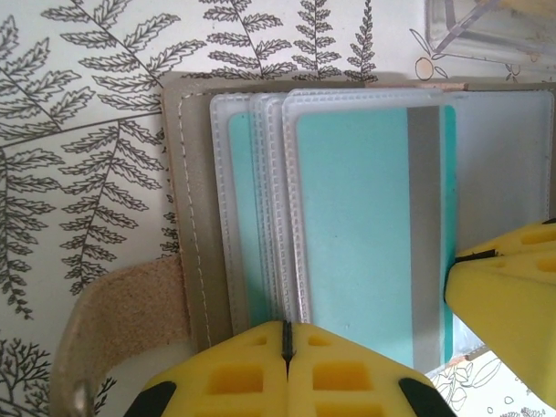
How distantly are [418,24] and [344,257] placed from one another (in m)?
0.084

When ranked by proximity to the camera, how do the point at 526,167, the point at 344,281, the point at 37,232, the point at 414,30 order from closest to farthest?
1. the point at 37,232
2. the point at 344,281
3. the point at 414,30
4. the point at 526,167

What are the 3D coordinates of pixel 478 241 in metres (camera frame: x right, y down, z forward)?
(0.074, 0.012, 0.129)

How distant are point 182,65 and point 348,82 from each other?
1.95 inches

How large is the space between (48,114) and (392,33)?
0.101m

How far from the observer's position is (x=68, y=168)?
0.077m

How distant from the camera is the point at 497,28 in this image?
13.3 cm

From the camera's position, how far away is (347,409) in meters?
0.057

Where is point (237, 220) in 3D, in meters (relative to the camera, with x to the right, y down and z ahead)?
(-0.010, 0.003, 0.088)

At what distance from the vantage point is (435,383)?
13.5 centimetres

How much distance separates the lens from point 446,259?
113mm

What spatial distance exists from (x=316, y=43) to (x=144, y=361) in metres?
0.097

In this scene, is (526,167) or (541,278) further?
(526,167)

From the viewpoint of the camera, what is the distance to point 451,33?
0.405 ft

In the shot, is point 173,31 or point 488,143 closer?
point 173,31

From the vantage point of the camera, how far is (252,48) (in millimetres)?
94

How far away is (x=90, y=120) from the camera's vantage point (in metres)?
0.078
